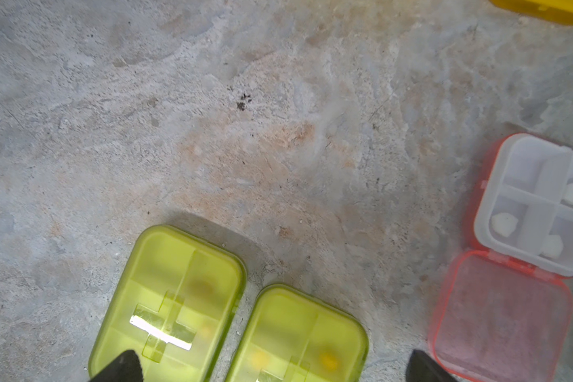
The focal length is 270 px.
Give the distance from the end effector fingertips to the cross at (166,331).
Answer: 0.089 metres
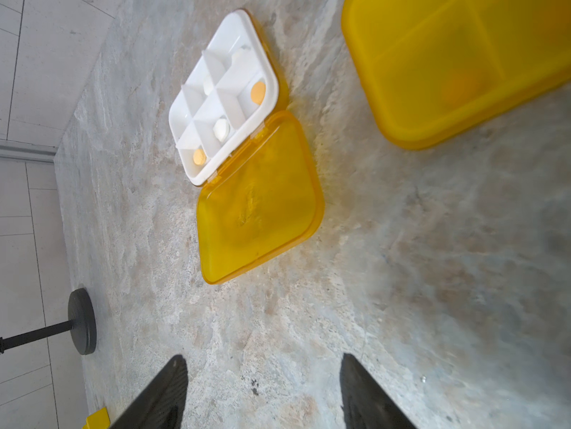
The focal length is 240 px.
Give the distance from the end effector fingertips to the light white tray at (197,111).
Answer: 0.163 metres
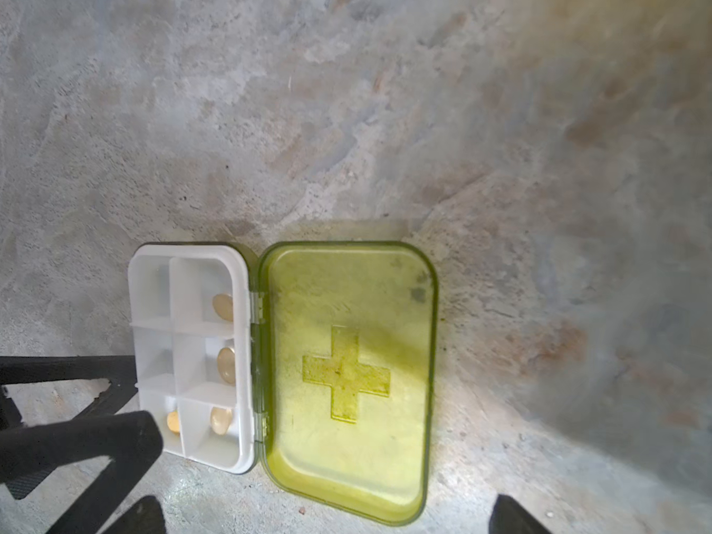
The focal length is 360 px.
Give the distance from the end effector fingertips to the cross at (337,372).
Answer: 0.059 metres
